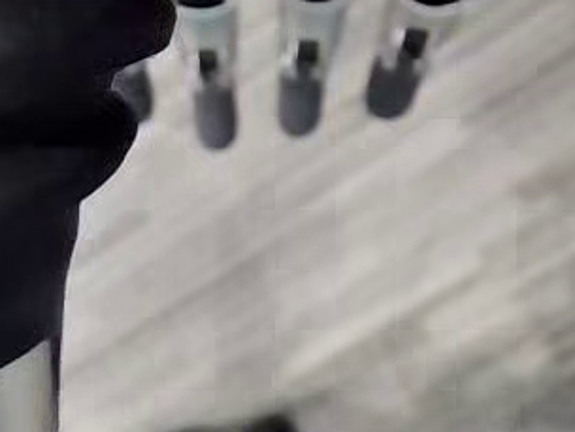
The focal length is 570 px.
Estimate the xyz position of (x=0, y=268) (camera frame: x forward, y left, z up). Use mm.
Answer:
(62, 32, -6)

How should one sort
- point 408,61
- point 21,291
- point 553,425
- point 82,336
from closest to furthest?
point 21,291 < point 408,61 < point 553,425 < point 82,336

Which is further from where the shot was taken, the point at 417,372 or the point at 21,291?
the point at 417,372

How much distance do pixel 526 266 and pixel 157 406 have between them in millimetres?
374

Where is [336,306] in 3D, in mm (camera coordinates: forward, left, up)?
(544, -46, -86)

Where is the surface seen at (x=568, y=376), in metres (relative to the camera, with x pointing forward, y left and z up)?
(0.498, -0.238, -0.136)

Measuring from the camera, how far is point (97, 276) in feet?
1.951

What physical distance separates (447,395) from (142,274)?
316 millimetres

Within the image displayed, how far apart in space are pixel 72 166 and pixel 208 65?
10.3cm

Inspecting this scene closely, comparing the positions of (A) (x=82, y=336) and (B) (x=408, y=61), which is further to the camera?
(A) (x=82, y=336)

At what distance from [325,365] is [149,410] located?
18.2cm

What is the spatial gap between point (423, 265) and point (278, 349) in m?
0.159

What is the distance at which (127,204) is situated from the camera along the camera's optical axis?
0.598 m

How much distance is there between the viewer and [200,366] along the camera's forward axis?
1.838 ft

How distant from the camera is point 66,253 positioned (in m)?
0.081

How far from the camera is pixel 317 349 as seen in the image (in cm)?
54.3

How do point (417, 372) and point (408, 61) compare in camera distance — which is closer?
point (408, 61)

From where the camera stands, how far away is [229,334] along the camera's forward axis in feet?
1.833

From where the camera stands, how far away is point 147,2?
6.0 cm

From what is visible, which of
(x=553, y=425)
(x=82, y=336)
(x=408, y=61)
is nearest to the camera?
(x=408, y=61)

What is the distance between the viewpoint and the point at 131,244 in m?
0.592

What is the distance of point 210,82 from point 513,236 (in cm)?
42.7

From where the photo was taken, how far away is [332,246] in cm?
55.1
